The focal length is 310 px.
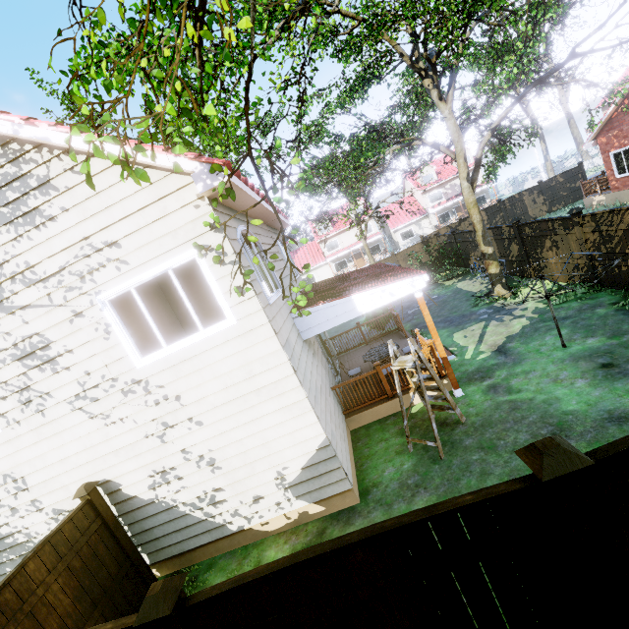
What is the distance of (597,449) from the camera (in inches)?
93.0

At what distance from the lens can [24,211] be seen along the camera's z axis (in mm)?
5074

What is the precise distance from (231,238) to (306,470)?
4387 millimetres

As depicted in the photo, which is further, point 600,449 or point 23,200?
point 23,200

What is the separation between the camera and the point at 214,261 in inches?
195

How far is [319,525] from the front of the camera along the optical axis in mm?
5895

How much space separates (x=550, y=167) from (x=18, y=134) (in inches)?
2035

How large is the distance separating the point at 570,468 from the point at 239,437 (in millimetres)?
4912

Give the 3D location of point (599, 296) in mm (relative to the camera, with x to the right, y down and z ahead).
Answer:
(8312, -531, 9188)

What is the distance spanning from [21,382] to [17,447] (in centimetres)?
135

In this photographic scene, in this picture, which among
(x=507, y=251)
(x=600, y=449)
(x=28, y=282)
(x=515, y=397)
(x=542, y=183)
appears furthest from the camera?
(x=542, y=183)

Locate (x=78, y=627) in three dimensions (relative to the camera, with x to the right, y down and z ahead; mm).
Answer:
(-3605, 4774, 4797)

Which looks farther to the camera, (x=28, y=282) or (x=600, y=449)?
(x=28, y=282)

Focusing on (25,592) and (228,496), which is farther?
(228,496)

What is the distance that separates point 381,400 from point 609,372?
472cm

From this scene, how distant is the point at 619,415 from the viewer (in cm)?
529

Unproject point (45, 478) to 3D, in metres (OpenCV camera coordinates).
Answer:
(-5.17, 3.15, 6.05)

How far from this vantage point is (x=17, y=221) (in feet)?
16.8

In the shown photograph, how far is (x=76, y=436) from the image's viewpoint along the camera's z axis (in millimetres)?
5859

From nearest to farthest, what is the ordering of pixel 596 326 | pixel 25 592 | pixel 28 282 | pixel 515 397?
pixel 25 592, pixel 28 282, pixel 515 397, pixel 596 326

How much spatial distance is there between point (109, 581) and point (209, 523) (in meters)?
1.76

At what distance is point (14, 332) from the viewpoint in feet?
18.1

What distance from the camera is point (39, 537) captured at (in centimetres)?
634
